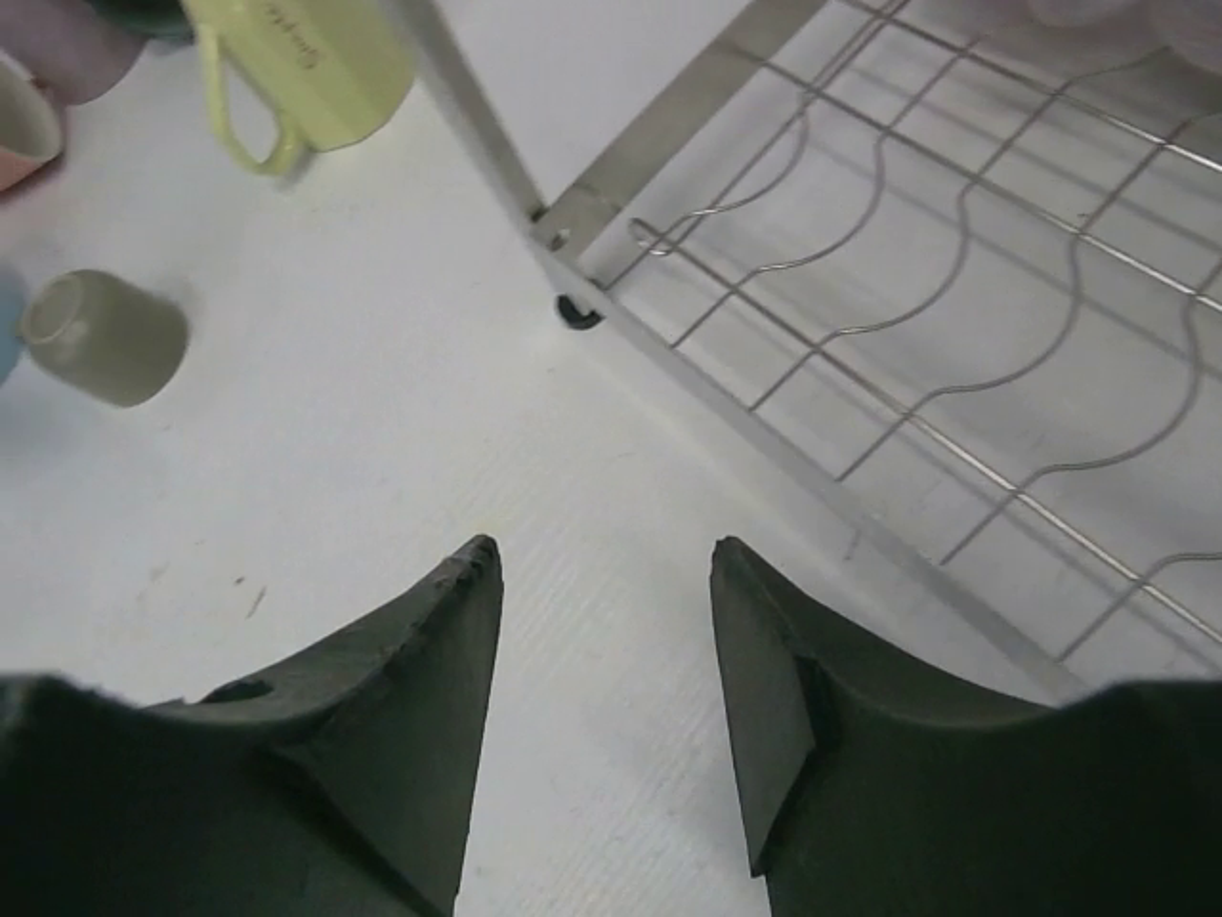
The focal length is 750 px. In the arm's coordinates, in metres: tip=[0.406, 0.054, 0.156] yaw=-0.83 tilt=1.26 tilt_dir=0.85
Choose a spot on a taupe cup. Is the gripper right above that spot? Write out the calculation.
Taupe cup: at (104, 335)
Where the gripper would land: (723, 641)
Error right in the image: about -0.304 m
Error up in the image: about 0.158 m
Image right, in the arm's axes = (cos(yaw), sin(yaw)) = (cos(-0.83), sin(-0.83)) = (0.675, -0.738)
Image up, in the arm's axes = (-sin(yaw), cos(yaw)) = (0.738, 0.675)
Move = error right * image right + error up * image up = -0.304 * (0.675, -0.738) + 0.158 * (0.738, 0.675) = (-0.089, 0.331) m
Goal = tip + move = (0.406, 0.054) + (-0.089, 0.331) = (0.317, 0.385) m
Distance to move = sqrt((-0.089)^2 + 0.331^2) = 0.343 m
Lined up (within 0.02 m)? 0.343 >= 0.02, so no
